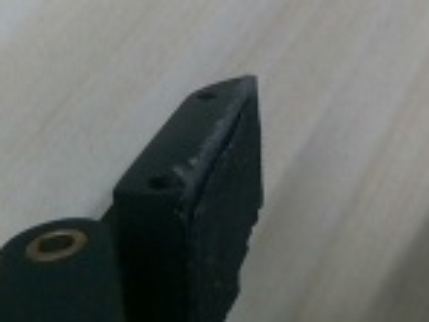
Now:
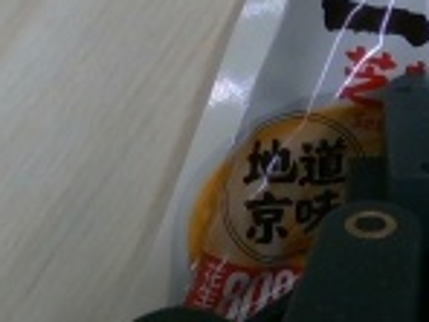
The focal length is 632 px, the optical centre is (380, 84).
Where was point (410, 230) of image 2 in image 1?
on the gripper
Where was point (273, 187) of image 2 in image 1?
out of view
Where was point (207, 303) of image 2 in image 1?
out of view
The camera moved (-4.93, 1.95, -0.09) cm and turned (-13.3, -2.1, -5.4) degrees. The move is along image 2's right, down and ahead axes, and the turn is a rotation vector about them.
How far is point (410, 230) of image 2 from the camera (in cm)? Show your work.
Same point in image 1: it moves with the camera, so can't triangulate
Estimated depth ≈ 6.8 cm
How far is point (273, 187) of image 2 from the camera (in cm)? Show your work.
Same point in image 1: out of view, so can't triangulate
Estimated depth ≈ 8.9 cm
